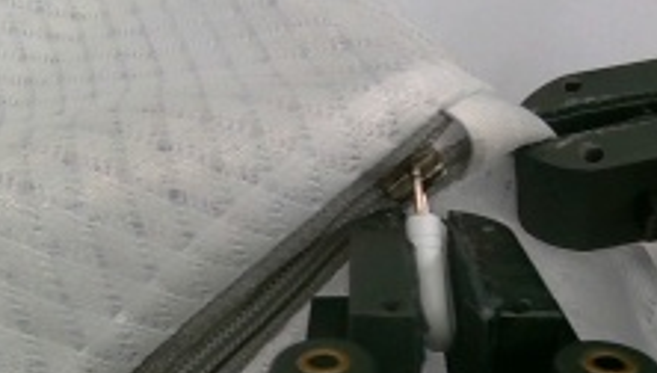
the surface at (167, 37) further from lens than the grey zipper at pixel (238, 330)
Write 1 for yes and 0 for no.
1

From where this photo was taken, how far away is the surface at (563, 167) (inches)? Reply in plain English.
In this image, the depth of the surface at (563, 167) is roughly 5 inches.

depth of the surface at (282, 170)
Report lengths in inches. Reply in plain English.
From the lens, the surface at (282, 170) is about 5 inches away.

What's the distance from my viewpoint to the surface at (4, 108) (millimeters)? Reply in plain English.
The camera is separated from the surface at (4, 108) by 151 millimeters.

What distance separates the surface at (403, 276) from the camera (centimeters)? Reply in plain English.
Seen from the camera, the surface at (403, 276) lies at a depth of 9 centimeters.

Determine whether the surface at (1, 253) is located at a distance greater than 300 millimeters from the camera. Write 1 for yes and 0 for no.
0

